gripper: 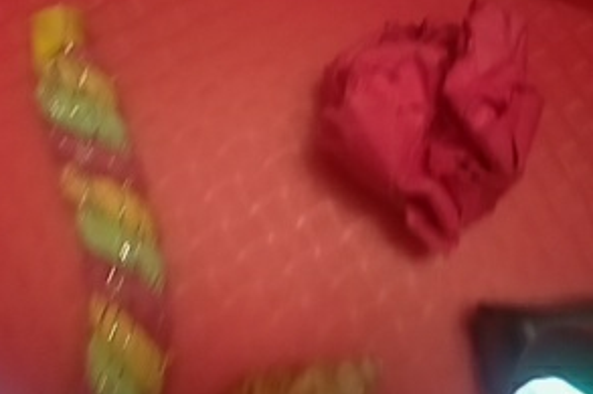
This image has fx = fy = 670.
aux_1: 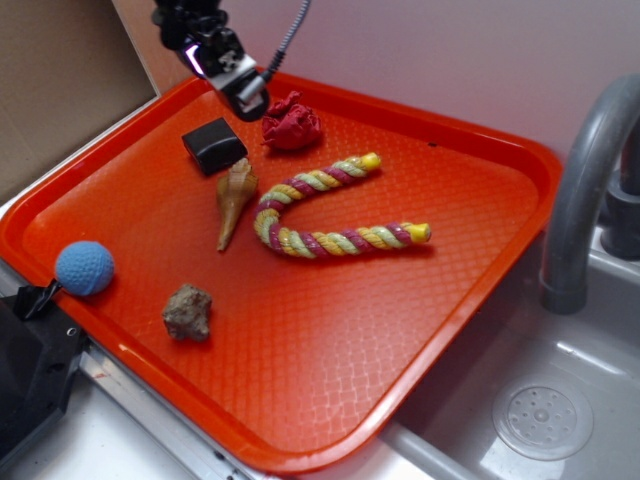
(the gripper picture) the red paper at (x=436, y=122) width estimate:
51 mm
